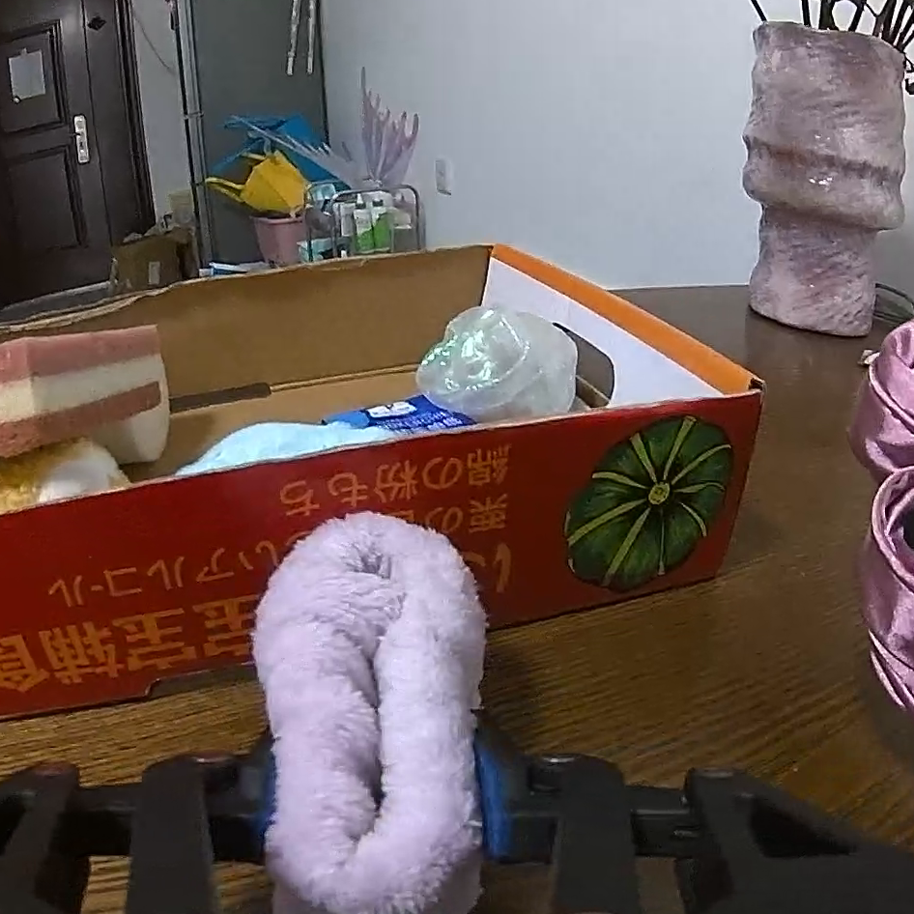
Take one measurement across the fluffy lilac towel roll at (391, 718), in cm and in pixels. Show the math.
Real size ≈ 3.6 cm
Endpoints: (269, 718), (474, 718)
Size in pixels = 474 - 269 = 205 px
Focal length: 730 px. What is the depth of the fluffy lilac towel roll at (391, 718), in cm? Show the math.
Distance = focal length · real size / size in pixels = 730 · 3.6 / 205 = 12.8 cm
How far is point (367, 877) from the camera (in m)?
0.10
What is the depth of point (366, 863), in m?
0.10
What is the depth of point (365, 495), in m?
0.17
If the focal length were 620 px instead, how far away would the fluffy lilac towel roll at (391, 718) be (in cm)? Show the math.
Distance = focal length · real size / size in pixels = 620 · 3.6 / 205 = 10.9 cm
